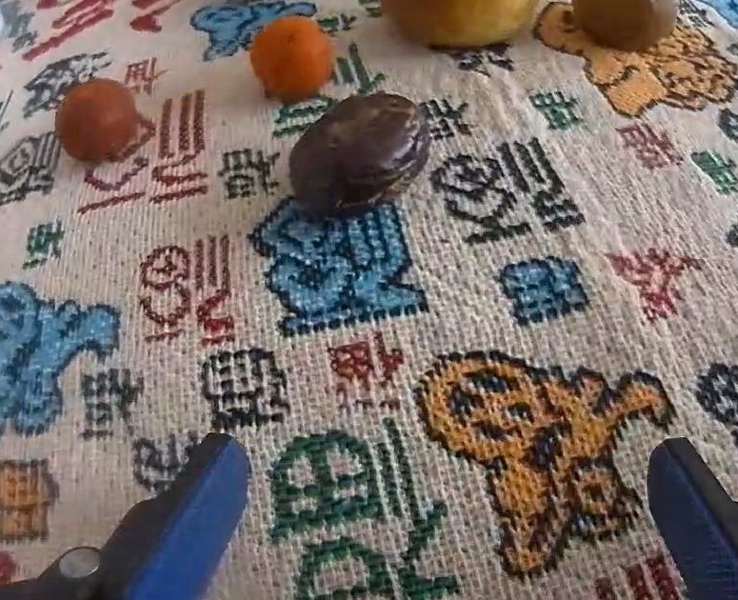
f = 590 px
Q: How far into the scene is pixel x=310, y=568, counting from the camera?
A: 118mm
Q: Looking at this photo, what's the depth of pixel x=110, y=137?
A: 188mm
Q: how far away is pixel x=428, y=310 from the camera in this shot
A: 153mm
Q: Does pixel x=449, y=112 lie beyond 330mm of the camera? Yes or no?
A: No
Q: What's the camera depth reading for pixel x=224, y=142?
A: 198mm
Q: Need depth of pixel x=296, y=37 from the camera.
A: 188mm
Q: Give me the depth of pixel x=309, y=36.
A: 190mm
